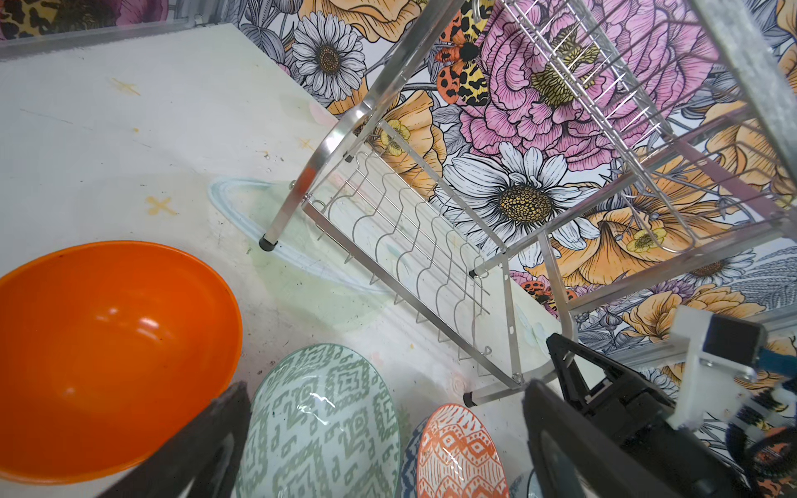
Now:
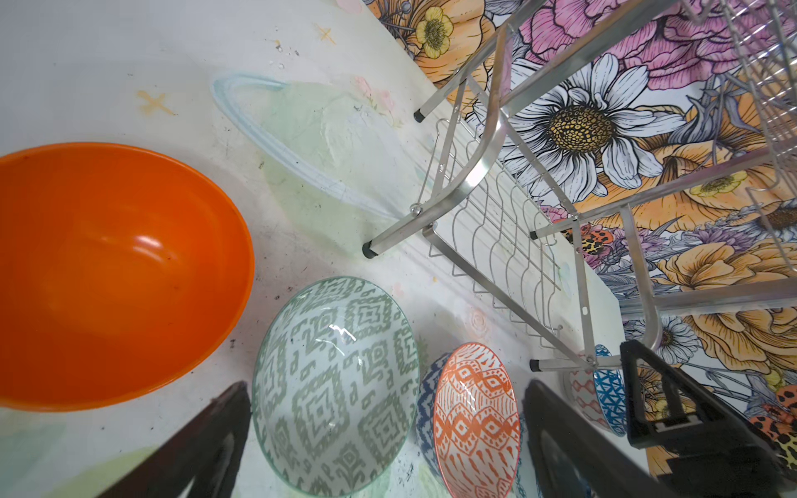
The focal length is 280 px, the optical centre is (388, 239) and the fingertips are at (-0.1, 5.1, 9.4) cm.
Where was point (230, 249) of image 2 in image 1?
[220, 323]
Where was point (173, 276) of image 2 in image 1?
[165, 354]
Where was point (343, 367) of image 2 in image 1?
[325, 441]
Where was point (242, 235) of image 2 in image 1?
[233, 310]
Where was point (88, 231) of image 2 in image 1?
[99, 317]
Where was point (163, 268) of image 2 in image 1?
[159, 347]
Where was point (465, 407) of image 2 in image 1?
[454, 480]
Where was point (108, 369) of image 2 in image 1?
[100, 445]
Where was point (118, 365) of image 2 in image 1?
[109, 442]
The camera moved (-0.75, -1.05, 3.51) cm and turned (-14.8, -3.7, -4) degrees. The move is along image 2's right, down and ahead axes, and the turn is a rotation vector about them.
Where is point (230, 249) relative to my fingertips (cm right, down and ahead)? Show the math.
Match in image 1: (220, 323)
Lens distortion: small
With the camera's turn undone = (220, 323) rotated by (14.8, 3.7, 4) degrees = (247, 236)
Disparity in x = 247 − 230 = 17 px
Pixels from centre = 247 − 388 = -141 px
Depth = (focal length × move right − pixels from centre × move ahead) / disparity = (280 × (-0.75) − (-141) × 3.51) / 17 = (-210 − (-494.91)) / 17 = 284.91 / 17 = 16.8 cm
Right of the camera = (x − centre x) × depth / focal length = (230 − 388) × 16.8 / 280 = -9.5 cm
Down from the camera = (y − centre y) × depth / focal length = (249 − 239) × 16.8 / 280 = 0.6 cm
Offset = (right, down, depth) − fingertips = (-9.5, 0.6, 16.8) − (-0.1, 5.1, 9.4) = (-9.4, -4.5, 7.4) cm
Between the fingers? no
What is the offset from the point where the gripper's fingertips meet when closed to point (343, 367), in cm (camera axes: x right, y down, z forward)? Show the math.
Match in image 1: (325, 441)
Lens distortion: small, but non-square pixels can throw off triangulation
Depth ≈ 22.5 cm
Right of the camera ≈ -3.6 cm
Down from the camera ≈ 9.6 cm
Offset = (right, down, depth) − fingertips = (-3.6, 9.6, 22.5) − (-0.1, 5.1, 9.4) = (-3.5, 4.5, 13.1) cm
Between the fingers? no
